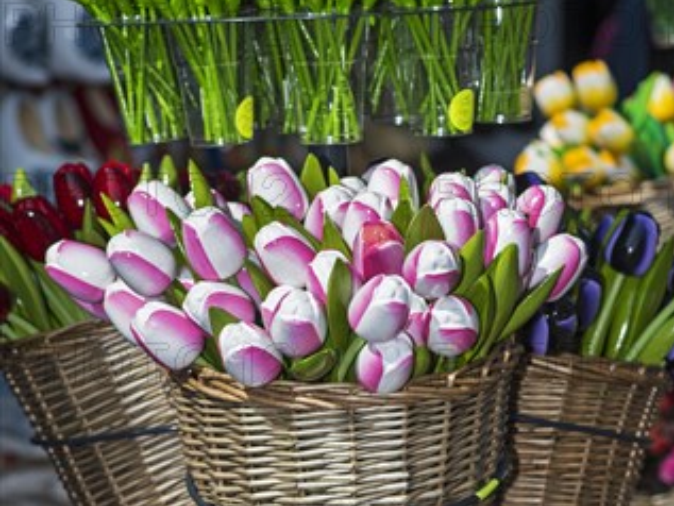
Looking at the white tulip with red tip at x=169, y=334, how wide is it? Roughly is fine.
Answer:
Maybe 4 cm.
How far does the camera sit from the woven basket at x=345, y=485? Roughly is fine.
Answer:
The depth is 189 cm.
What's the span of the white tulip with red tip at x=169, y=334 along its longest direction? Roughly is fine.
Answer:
It measures roughly 6 cm.
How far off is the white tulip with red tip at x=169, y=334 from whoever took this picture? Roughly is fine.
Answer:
The camera is 188 cm from the white tulip with red tip at x=169, y=334.
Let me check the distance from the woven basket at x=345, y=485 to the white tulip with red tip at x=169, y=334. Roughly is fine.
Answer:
~18 cm
